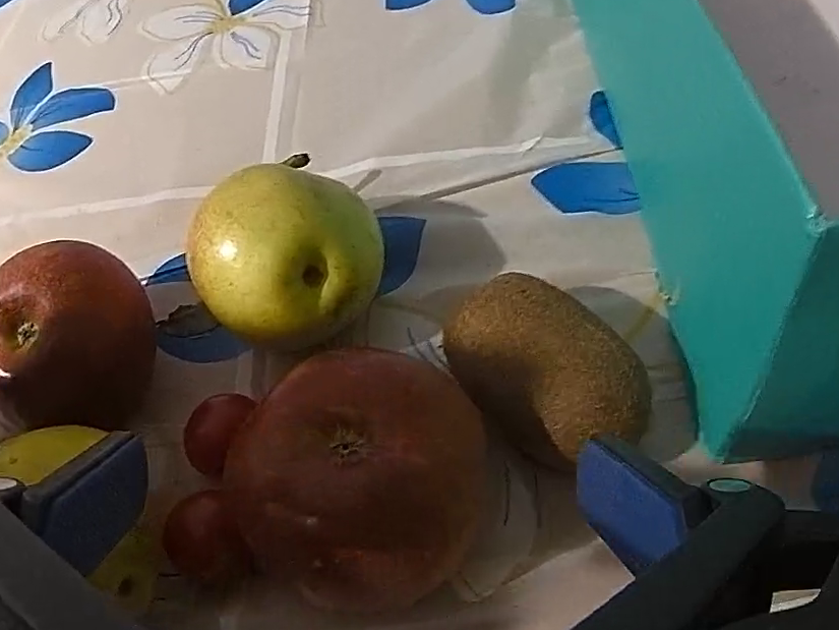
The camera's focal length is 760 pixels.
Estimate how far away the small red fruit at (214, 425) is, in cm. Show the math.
Physical span ≈ 2.6 cm
Opposite edges: (193, 467), (232, 393)
Span in pixels = sqrt((232 - 193)^2 + (467 - 393)^2) = 84 px
Distance from the camera = focal length * physical span / span in pixels = 760 * 2.6 / 84 = 23.5 cm
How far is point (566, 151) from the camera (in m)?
0.291
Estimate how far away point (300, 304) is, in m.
0.222
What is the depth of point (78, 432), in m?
0.203
